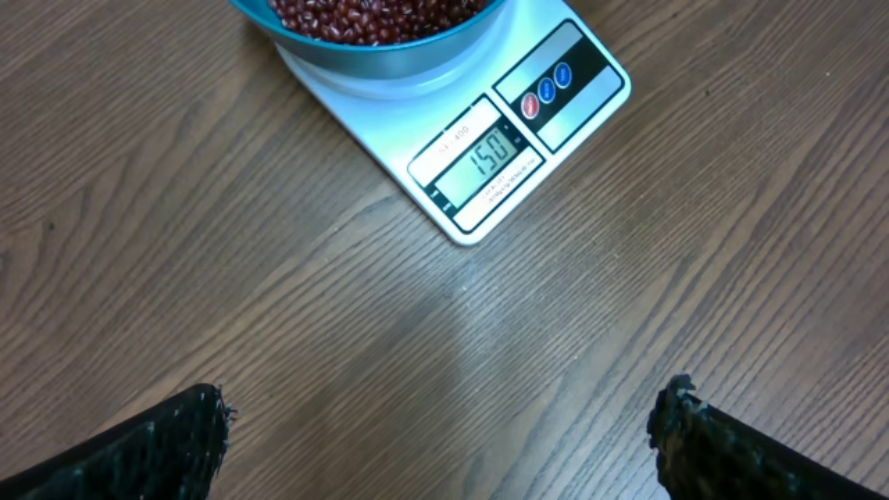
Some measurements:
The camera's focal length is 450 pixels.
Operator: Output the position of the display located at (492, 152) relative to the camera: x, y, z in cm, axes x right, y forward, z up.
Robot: (2.5, 27.0, 5.9)
